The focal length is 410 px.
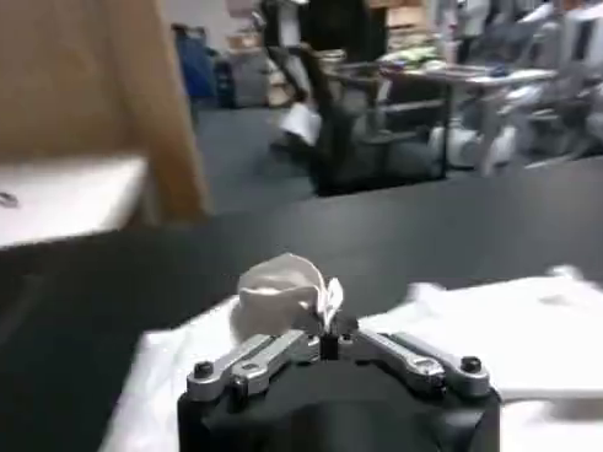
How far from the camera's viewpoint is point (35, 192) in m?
0.88

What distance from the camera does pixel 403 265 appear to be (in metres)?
0.46

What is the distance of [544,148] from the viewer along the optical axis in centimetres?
337.9

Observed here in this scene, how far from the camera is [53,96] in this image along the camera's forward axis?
123.7 centimetres

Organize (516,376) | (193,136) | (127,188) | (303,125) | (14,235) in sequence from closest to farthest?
1. (516,376)
2. (14,235)
3. (127,188)
4. (193,136)
5. (303,125)

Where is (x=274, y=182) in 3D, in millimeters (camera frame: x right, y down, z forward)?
(-220, -358, 3338)

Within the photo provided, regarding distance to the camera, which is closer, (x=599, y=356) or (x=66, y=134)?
(x=599, y=356)

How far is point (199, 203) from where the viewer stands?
43.57 inches

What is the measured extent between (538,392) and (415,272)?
19.4 cm

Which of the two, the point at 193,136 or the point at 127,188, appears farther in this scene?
the point at 193,136

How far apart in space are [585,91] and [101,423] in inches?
70.94

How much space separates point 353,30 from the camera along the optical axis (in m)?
2.22

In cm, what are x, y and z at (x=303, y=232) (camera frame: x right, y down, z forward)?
(0.4, 0.9, 55.6)

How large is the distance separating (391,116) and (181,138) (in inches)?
148.76

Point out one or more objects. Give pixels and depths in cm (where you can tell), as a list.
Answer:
- white cloth (284,294)
- shirt (529,344): 30.9 cm

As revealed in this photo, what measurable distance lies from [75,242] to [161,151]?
62.0 centimetres

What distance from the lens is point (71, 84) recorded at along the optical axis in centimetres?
124.3

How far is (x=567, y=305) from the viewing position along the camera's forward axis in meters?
0.35
